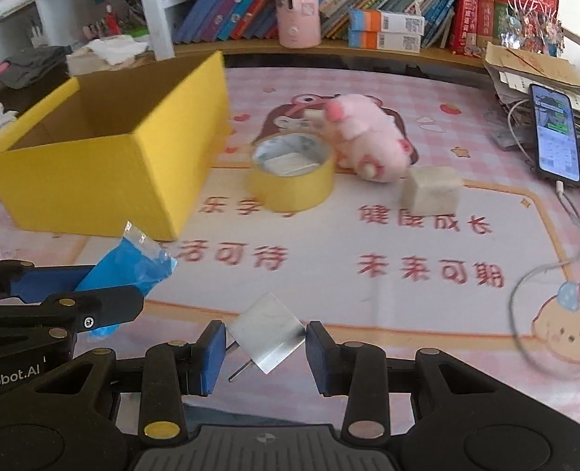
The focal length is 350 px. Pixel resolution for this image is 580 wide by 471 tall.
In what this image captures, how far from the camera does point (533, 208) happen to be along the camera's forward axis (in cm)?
33.0

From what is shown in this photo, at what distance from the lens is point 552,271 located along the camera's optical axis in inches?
10.59

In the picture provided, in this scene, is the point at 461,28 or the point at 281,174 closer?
the point at 281,174

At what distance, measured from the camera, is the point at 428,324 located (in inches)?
9.67

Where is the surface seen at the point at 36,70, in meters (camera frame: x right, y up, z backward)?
(-0.679, 0.464, -0.680)

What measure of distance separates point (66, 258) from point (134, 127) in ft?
0.804

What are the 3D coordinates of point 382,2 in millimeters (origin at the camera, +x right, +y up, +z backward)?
(200, 482, -582)

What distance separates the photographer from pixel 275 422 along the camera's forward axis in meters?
0.203

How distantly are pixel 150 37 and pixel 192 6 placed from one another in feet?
0.419

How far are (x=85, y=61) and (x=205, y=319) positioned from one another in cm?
57.4

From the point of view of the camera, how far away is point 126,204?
286 mm

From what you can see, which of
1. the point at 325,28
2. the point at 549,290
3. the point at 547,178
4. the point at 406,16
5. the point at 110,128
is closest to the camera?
the point at 549,290

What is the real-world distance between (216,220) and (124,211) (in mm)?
91

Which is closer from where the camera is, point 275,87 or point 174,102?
point 174,102

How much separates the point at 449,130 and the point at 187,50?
585mm

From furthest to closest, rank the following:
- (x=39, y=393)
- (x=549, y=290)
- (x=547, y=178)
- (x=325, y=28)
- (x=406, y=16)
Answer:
(x=325, y=28) → (x=406, y=16) → (x=547, y=178) → (x=549, y=290) → (x=39, y=393)

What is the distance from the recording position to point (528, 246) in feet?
0.959

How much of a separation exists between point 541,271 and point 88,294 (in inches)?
14.17

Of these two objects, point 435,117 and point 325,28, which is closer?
point 435,117

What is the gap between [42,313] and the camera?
10.0 centimetres

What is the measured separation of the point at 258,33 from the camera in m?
0.682

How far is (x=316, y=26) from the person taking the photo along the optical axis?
1.965ft

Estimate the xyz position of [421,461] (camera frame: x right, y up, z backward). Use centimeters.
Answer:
(2.3, -3.7, -4.6)
